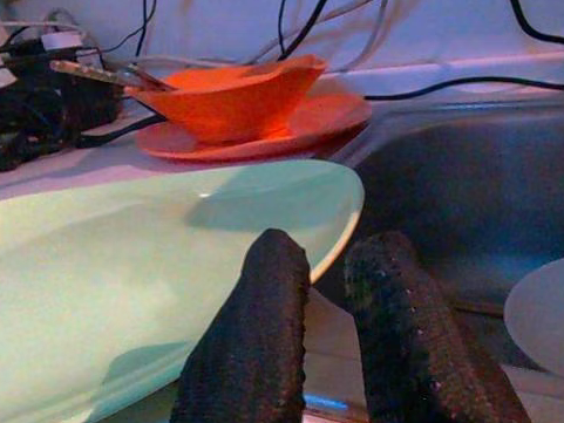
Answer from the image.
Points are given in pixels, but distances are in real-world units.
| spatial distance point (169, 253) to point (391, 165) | 0.259m. |
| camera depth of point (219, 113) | 0.410m. |
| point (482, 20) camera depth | 0.481m. |
